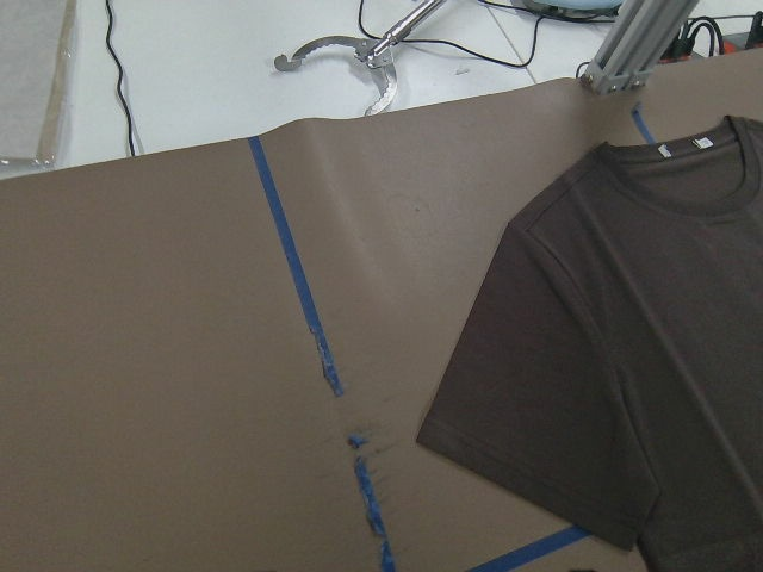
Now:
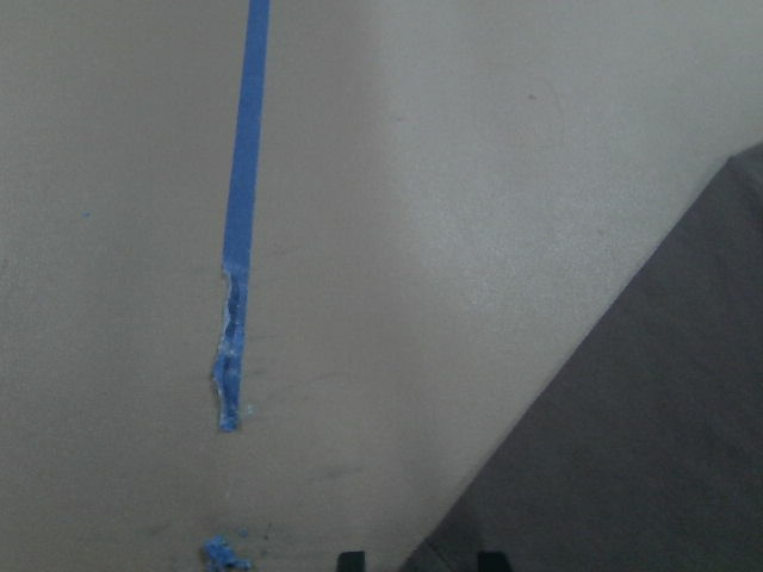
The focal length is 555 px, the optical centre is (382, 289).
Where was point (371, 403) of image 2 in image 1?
[392, 369]
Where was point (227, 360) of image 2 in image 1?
[328, 368]
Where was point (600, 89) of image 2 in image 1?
[448, 200]
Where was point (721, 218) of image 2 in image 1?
[511, 255]
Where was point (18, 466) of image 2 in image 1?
[262, 432]
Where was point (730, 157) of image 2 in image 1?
[510, 224]
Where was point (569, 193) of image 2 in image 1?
[446, 257]
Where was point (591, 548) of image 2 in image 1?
[487, 400]
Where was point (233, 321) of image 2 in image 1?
[324, 351]
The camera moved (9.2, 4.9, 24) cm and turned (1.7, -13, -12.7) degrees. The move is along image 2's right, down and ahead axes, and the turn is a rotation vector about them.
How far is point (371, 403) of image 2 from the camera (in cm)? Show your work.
Match in image 1: (392, 369)
Lens distortion: small
With the camera's turn undone = (392, 369) rotated by (-1.7, 13, 12.7) degrees = (499, 403)
Shift in x = 499 − 371 = 128 px
Pixels from centre = 499 − 382 = 117 px
Depth = (focal length × move right − pixels from centre × move ahead) ÷ shift = (555 × 9.2 − 117 × 24) ÷ 128 = (5106 − 2808) ÷ 128 = 2298 ÷ 128 = 18.0 cm
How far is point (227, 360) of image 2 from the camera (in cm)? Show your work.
Match in image 1: (328, 368)
Lens distortion: small
With the camera's turn undone = (328, 368) rotated by (-1.7, 13, 12.7) degrees = (435, 385)
Shift in x = 435 − 227 = 208 px
Pixels from centre = 435 − 382 = 53 px
Depth = (focal length × move right − pixels from centre × move ahead) ÷ shift = (555 × 9.2 − 53 × 24) ÷ 208 = (5106 − 1272) ÷ 208 = 3834 ÷ 208 = 18.4 cm
